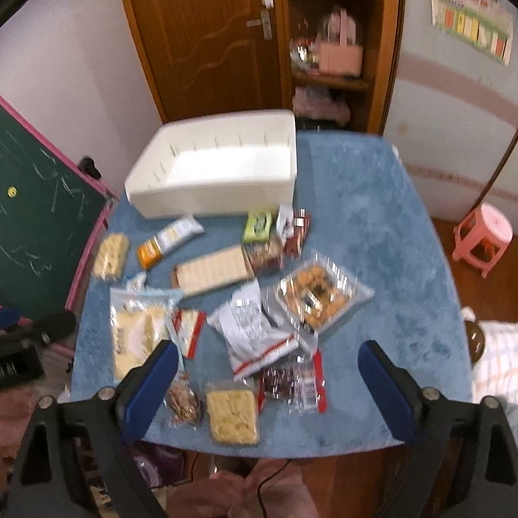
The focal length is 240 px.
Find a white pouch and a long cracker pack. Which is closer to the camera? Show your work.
White pouch: at (251, 326), depth ≈ 31.9 cm
Long cracker pack: at (211, 271), depth ≈ 38.0 cm
Comparison: 31.9 < 38.0
Answer: white pouch
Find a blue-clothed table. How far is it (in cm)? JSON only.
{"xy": [367, 222], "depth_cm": 46.1}
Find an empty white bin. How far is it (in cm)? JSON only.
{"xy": [219, 171], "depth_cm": 52.2}
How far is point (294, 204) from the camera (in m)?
0.478
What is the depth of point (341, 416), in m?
0.293
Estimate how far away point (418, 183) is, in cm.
100.1
